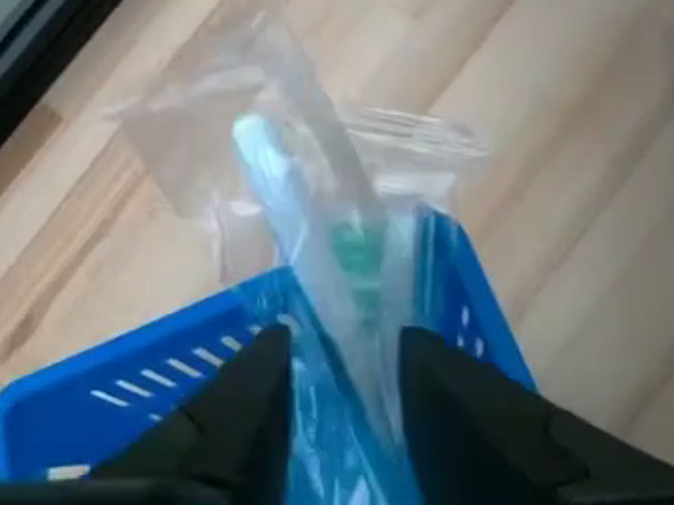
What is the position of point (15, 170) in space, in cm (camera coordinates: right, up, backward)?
(-12.2, 3.1, -23.7)

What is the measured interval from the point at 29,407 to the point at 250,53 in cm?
13.7

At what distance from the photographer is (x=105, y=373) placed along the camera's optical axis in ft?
0.459

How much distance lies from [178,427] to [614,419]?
12.5 cm

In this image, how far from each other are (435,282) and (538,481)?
63 mm

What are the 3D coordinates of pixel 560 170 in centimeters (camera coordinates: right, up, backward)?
(6.0, 2.2, -18.2)

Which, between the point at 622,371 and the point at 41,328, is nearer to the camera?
the point at 622,371

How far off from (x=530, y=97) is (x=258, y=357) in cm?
13.2

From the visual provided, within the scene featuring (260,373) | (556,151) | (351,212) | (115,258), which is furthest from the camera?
(115,258)

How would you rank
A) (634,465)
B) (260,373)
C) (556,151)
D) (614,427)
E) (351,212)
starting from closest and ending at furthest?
(634,465) < (260,373) < (351,212) < (614,427) < (556,151)

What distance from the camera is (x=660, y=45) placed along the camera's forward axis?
0.604 feet

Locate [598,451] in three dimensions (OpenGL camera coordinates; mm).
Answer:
(26, -20, -66)

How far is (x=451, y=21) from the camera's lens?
204mm

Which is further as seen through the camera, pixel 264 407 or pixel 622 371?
pixel 622 371

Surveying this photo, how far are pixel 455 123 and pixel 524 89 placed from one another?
2.1 centimetres

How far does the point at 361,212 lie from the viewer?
0.360 feet

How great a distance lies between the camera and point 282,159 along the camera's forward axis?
0.105 m

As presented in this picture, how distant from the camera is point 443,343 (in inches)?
3.89

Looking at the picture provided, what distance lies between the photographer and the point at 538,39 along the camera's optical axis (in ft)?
0.638

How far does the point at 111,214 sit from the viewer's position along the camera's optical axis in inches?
8.59

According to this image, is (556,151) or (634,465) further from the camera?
(556,151)

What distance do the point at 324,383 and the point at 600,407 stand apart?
0.282ft

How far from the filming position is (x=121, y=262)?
0.694 ft
